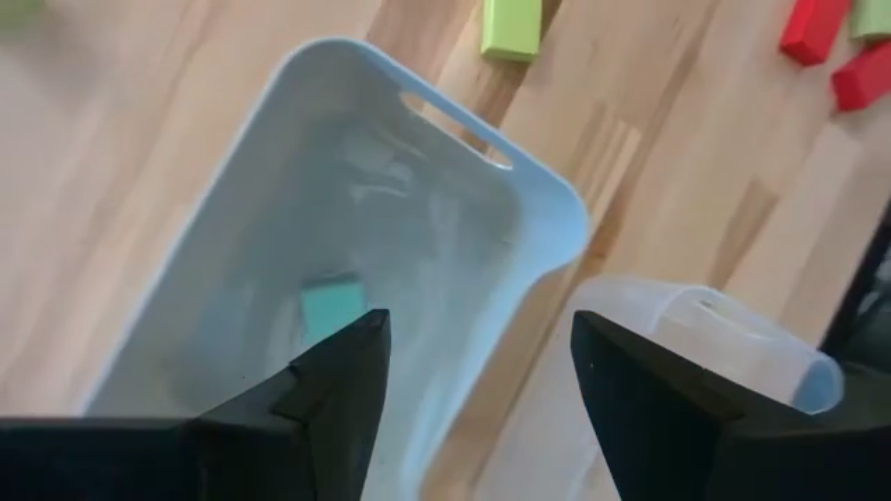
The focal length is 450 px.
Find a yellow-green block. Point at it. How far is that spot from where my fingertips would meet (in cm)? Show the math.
Where the fingertips would meet: pixel (490, 333), depth: about 11.0 cm
Yellow-green block: pixel (511, 28), depth: about 23.6 cm
Forward = object depth - fingertip depth = 23.6 - 11.0 = 12.6 cm
Right of the fingertips: about 2.3 cm
Down from the fingertips: about -13.8 cm
Straight-line distance = sqrt(forward^2 + right^2 + down^2) = sqrt(12.6^2 + 2.3^2 + (-13.8)^2) = 18.8 cm
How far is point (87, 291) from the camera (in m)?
0.211
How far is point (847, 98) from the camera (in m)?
0.314
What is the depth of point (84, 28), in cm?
19.7
